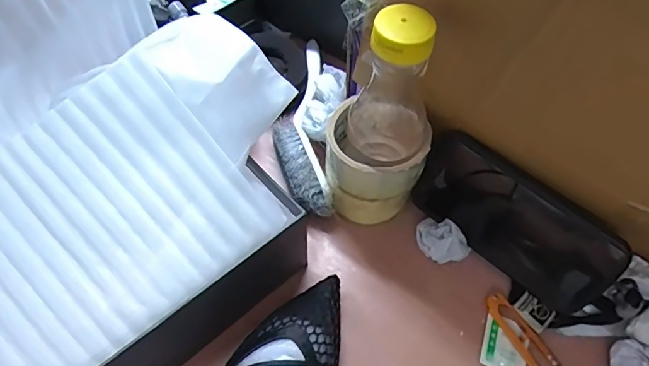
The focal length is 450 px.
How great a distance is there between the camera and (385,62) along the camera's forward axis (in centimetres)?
29.7

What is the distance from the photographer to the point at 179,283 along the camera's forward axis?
29.1 cm

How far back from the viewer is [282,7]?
557mm

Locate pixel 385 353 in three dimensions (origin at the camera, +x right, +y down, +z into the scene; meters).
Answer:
(0.049, 0.137, 0.364)

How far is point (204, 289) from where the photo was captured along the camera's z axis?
11.63 inches

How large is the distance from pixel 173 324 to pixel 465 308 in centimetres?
23.7

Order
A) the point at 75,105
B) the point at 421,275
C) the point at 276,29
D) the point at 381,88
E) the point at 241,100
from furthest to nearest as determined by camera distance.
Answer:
1. the point at 276,29
2. the point at 421,275
3. the point at 381,88
4. the point at 241,100
5. the point at 75,105

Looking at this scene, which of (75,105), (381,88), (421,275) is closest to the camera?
(75,105)

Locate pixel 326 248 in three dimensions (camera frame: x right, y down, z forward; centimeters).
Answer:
(0.1, 6.0, 41.4)

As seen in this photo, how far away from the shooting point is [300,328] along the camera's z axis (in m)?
0.33

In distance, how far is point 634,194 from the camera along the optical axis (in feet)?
1.11

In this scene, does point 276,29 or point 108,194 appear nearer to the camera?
point 108,194

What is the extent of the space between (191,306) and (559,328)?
11.53 inches

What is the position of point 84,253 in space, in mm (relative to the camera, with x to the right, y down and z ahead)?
(-145, 42, 273)

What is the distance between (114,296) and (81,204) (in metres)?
0.06

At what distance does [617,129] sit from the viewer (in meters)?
0.34

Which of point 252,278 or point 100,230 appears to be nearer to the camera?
point 100,230

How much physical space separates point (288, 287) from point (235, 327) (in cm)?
5.5

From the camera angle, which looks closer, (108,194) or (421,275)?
(108,194)

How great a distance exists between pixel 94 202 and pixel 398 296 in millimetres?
253

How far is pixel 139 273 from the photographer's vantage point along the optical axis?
28.5cm

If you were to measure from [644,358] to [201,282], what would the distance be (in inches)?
12.96

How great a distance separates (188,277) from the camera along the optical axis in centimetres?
29.3
